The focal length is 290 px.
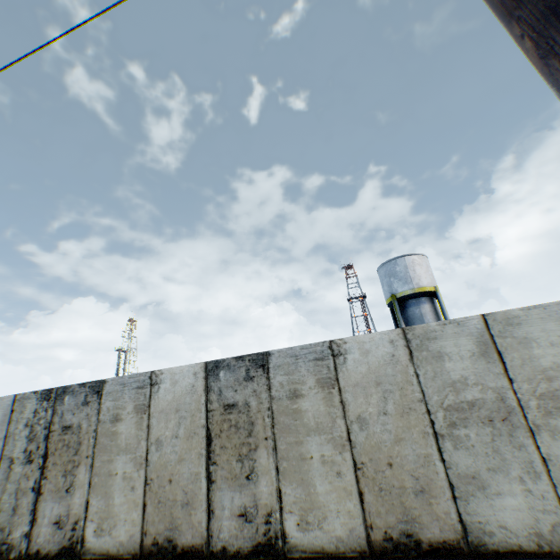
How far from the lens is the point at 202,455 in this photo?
4.98 meters

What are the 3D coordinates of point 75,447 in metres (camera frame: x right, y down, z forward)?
(-4.09, 3.33, 5.75)

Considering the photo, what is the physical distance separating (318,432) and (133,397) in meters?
3.77

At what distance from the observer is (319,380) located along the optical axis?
486cm

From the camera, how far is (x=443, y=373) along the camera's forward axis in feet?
14.4

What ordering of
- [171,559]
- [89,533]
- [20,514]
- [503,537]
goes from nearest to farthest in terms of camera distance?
1. [503,537]
2. [171,559]
3. [89,533]
4. [20,514]

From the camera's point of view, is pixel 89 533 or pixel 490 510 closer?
pixel 490 510

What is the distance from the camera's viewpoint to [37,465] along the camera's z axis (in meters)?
5.85

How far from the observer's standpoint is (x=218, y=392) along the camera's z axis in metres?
5.30

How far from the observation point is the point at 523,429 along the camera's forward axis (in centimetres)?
388

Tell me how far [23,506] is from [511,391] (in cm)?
890

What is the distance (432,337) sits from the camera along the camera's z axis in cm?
460

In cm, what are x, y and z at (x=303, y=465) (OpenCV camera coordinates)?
(37, 290, 448)

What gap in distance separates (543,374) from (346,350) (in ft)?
8.96

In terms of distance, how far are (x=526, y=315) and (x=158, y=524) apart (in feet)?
22.3

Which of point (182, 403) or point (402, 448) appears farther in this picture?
point (182, 403)

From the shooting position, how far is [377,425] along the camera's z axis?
4.39 m

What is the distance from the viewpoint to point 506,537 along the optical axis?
11.7 ft

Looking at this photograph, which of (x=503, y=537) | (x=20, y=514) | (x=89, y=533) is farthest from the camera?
(x=20, y=514)

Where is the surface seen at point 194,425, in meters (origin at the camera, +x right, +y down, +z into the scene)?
(-1.54, 2.64, 5.21)

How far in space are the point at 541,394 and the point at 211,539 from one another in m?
5.33

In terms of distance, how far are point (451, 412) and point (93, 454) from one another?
6461mm

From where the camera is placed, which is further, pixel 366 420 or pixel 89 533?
pixel 89 533
